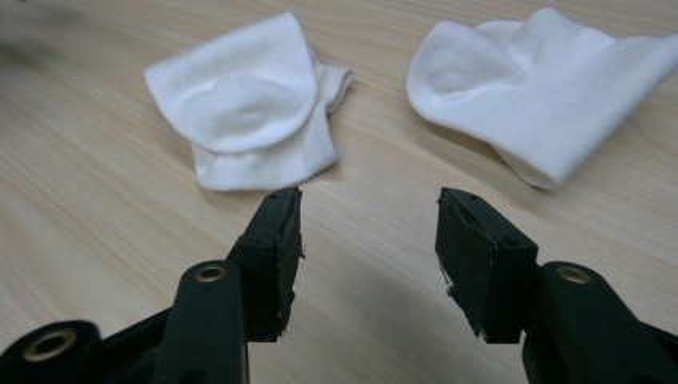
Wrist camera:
pixel 475,210 depth (m): 0.081
pixel 96,200 depth estimate (m): 0.169
pixel 477,79 depth estimate (m): 0.156
pixel 386,92 depth estimate (m): 0.186
farther item, pixel 138,360 vs pixel 295,135: pixel 295,135
pixel 159,140 distance from lens (m): 0.187
straight-line distance pixel 386,92 to pixel 96,200 (m): 0.156
